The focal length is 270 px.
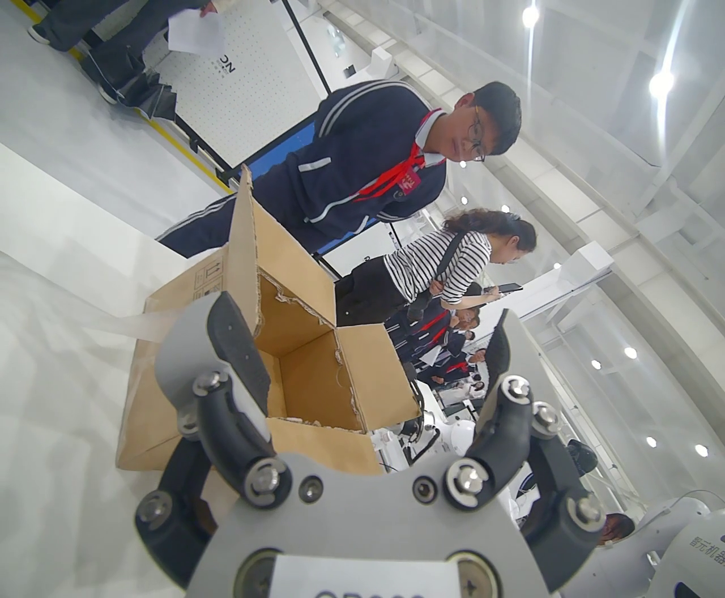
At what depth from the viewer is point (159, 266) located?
0.450 metres

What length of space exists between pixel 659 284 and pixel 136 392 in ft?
16.278

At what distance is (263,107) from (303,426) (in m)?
2.485

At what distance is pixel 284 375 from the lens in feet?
1.974

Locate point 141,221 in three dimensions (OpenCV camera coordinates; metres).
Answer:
(-1.134, -0.392, 1.298)

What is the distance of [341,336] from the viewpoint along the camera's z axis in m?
0.605

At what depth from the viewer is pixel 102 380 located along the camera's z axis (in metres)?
0.292

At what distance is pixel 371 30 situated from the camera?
216.65 inches

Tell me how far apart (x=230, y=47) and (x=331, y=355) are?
2234mm

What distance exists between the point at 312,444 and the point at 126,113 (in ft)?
7.493

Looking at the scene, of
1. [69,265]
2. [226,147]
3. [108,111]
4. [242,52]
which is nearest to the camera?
[69,265]

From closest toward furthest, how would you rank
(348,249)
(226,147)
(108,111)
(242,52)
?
(108,111)
(242,52)
(226,147)
(348,249)

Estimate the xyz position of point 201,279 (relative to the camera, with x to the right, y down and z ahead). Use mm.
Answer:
(-216, -26, 345)

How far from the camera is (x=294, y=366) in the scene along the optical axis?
60.2cm

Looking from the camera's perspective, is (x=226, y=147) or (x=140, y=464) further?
(x=226, y=147)

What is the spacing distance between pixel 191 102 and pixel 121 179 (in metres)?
0.952

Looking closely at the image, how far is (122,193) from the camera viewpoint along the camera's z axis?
126.2cm

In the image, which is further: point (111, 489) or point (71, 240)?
point (71, 240)

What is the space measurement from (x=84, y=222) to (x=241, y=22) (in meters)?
2.079

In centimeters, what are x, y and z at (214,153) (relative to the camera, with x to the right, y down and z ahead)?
(-125.2, -119.4, 214.8)

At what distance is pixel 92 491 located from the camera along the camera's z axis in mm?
233

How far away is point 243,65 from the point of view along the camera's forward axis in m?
1.766
